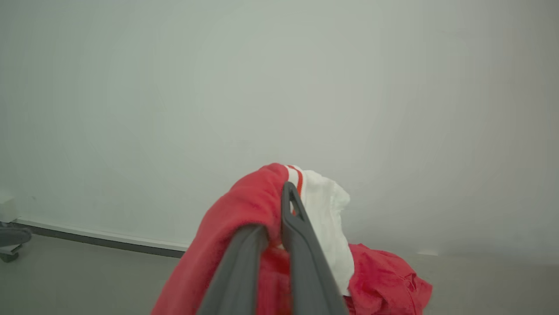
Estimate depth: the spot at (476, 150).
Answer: 54.1 cm
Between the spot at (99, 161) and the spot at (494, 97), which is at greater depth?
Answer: the spot at (99, 161)
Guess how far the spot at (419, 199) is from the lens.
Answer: 61.4 cm
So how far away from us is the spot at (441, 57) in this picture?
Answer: 48.1 cm
